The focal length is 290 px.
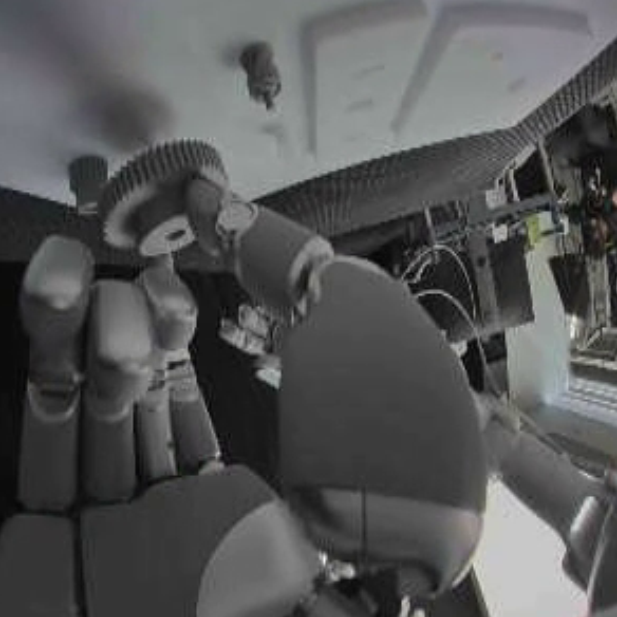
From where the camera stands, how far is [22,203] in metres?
0.109

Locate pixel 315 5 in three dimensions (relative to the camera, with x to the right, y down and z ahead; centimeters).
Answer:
(0.9, -8.9, 8.5)

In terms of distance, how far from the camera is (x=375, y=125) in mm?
186

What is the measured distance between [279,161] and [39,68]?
17.2 cm

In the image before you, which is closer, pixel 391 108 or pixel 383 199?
pixel 391 108

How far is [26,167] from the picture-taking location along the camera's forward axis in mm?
85

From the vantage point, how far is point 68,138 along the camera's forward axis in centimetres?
8.9

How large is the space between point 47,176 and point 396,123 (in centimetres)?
22.5

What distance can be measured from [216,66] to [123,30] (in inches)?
1.67

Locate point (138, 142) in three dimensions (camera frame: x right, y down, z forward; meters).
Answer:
(-0.084, -0.071, 0.120)

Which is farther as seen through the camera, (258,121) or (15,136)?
(258,121)

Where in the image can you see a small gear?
(159,193)

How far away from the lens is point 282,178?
0.803ft

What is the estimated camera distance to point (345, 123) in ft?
0.564

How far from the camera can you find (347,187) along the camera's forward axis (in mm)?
343

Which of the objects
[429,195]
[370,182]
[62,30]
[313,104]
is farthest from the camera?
[429,195]

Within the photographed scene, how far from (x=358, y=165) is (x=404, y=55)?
165 millimetres

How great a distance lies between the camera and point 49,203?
0.127m
